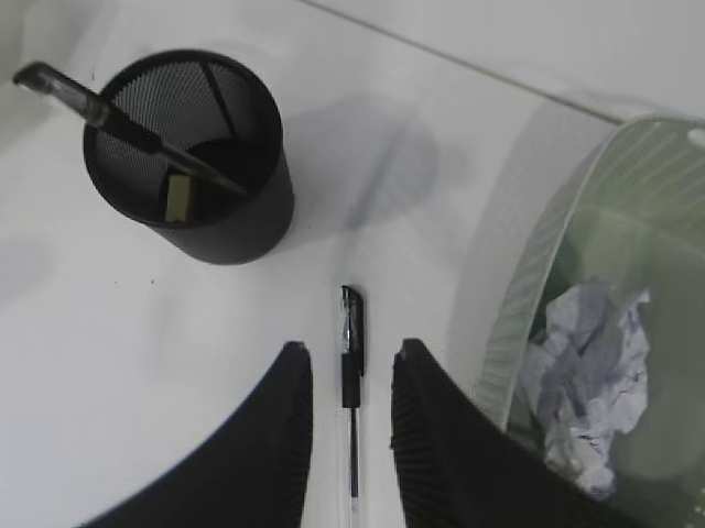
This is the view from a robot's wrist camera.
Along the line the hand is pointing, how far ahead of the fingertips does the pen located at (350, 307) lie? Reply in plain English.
16.9 cm ahead.
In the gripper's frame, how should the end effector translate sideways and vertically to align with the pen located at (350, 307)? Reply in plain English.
It's 0.4 cm to the right and 8.9 cm down.
